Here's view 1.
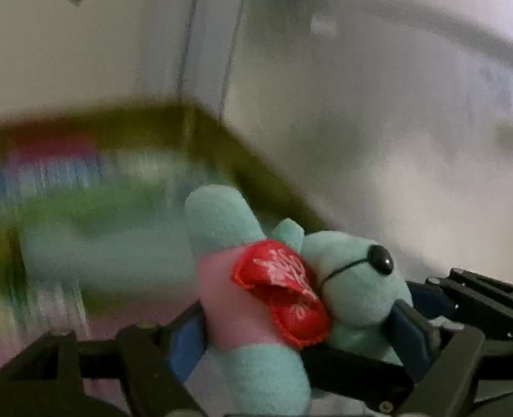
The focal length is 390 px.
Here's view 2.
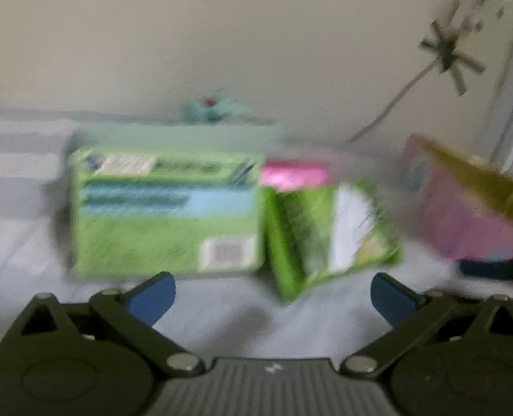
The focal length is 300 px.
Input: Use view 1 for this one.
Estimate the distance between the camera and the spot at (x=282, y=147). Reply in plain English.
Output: The depth of the spot at (x=282, y=147) is 21.6 inches.
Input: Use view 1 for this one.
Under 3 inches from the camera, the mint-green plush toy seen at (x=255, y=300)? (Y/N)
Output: N
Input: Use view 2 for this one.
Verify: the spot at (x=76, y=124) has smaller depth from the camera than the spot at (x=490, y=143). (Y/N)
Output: Y
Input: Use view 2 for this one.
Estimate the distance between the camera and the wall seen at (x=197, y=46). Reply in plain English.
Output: The wall seen at (x=197, y=46) is at a depth of 16.2 inches.
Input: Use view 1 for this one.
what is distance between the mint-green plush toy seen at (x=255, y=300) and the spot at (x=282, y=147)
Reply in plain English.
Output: The distance from the mint-green plush toy seen at (x=255, y=300) to the spot at (x=282, y=147) is 17.6 inches.
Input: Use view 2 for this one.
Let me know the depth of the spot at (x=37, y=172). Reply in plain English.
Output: The estimated depth of the spot at (x=37, y=172) from the camera is 10.4 inches.
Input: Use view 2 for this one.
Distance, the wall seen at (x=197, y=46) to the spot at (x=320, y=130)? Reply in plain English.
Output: The spot at (x=320, y=130) lies at a distance from the wall seen at (x=197, y=46) of about 10.5 inches.
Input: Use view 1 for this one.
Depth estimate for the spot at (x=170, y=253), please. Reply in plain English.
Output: The spot at (x=170, y=253) sits 9.7 inches from the camera.
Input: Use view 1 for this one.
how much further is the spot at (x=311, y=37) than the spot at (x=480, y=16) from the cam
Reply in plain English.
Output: The additional distance from the camera to the spot at (x=311, y=37), beyond the spot at (x=480, y=16), is 4.8 inches.
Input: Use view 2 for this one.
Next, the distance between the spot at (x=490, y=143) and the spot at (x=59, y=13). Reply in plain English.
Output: A string stretched from the spot at (x=490, y=143) to the spot at (x=59, y=13) would measure 38.4 inches.
